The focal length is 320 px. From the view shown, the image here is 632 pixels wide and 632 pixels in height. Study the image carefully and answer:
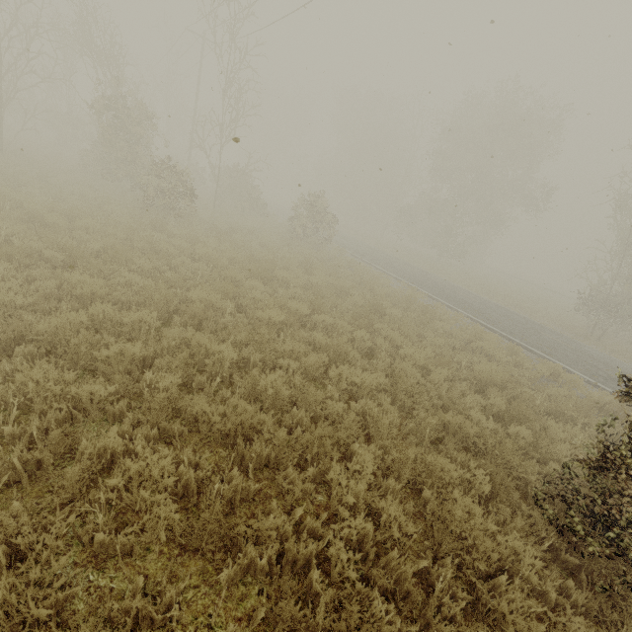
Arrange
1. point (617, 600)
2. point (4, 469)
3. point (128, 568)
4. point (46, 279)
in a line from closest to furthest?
point (128, 568), point (4, 469), point (617, 600), point (46, 279)

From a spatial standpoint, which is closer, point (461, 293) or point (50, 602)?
point (50, 602)

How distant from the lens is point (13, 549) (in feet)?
8.45

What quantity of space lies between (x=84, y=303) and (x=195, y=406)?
3.72 meters

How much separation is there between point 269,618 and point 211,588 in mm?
564

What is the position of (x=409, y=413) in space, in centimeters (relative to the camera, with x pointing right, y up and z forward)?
(188, -196, 635)

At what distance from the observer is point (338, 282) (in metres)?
12.2

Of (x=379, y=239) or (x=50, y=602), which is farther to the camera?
(x=379, y=239)

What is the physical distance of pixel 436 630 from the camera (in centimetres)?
282

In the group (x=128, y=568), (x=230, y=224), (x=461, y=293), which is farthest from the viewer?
(x=461, y=293)

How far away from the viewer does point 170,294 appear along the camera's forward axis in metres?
6.81

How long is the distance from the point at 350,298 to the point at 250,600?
891 cm

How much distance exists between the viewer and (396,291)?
14.8 m

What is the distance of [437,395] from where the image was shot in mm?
7008

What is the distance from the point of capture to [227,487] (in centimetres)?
346

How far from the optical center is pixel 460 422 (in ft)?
18.0

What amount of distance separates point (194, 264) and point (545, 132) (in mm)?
32524

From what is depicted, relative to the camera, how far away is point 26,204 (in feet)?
30.3

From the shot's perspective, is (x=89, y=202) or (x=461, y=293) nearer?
(x=89, y=202)

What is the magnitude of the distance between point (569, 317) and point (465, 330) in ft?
61.7

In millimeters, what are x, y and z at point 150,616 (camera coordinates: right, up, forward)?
(-1264, -2297, 2414)

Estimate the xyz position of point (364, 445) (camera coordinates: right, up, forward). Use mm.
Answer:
(715, -1901, 4625)

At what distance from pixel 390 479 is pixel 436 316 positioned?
9.58 m
